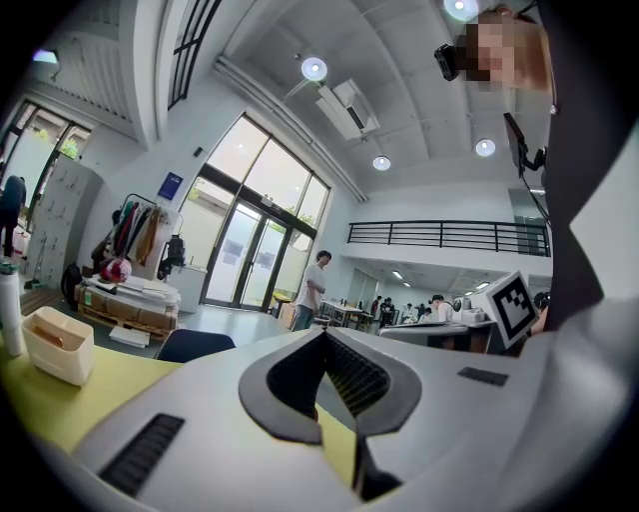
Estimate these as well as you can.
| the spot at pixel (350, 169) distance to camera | 516.7 centimetres |
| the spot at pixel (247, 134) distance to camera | 292.8 centimetres |
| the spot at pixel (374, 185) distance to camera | 554.6 centimetres |
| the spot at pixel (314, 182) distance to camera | 469.8 centimetres |
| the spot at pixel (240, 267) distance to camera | 322.8 centimetres |
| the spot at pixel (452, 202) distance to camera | 358.4 centimetres |
